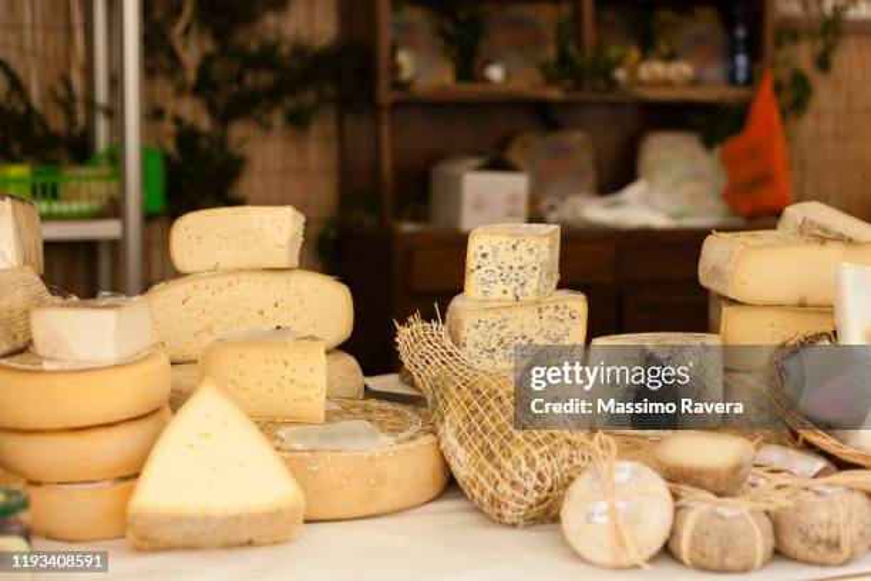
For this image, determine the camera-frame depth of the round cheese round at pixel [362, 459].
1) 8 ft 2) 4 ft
1
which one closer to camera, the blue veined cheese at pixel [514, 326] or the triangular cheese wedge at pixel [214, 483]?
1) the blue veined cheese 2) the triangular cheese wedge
2
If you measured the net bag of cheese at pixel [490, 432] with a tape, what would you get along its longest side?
1 ft
